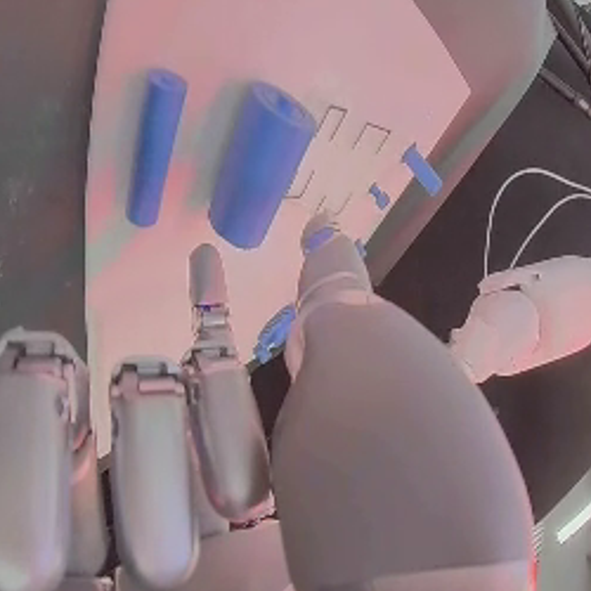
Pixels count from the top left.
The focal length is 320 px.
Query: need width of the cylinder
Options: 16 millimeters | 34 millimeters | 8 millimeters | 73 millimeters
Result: 34 millimeters
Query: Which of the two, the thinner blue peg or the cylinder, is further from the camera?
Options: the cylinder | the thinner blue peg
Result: the cylinder
